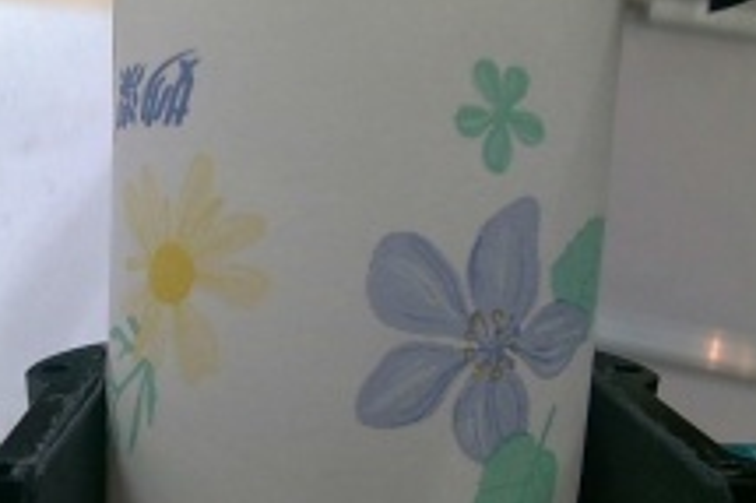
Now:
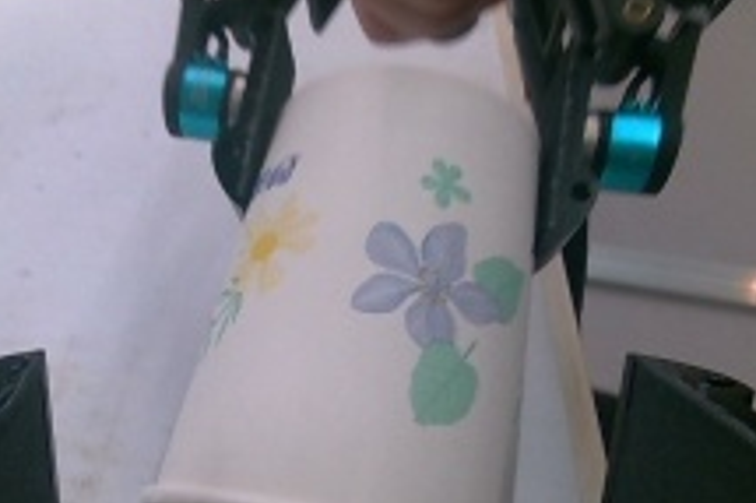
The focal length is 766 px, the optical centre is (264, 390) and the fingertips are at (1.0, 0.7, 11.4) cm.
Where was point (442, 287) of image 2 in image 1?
[507, 338]
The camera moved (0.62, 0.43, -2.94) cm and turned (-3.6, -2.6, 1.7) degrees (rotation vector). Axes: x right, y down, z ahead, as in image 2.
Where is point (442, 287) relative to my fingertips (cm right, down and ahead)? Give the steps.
In image 1: (507, 338)
Lens distortion: small
With the camera's turn undone = (507, 338) rotated by (3.6, 2.6, -1.7) degrees = (545, 280)
Parallax in x = 545 − 442 = 103 px
Pixels from centre = 545 − 264 = 281 px
Depth = (focal length × move right − pixels from centre × move ahead) / parallax = (766 × 0.62 − 281 × (-2.94)) / 103 = (474.92 − (-826.14)) / 103 = 1301.06 / 103 = 12.6 cm
Right of the camera = (x − centre x) × depth / focal length = (442 − 264) × 12.6 / 766 = 2.9 cm
Down from the camera = (y − centre y) × depth / focal length = (287 − 390) × 12.6 / 766 = -1.7 cm
Offset = (right, down, depth) − fingertips = (2.9, -1.7, 12.6) − (1.0, 0.7, 11.4) = (1.9, -2.4, 1.2) cm
If I closed now, would that point be between the fingertips? no
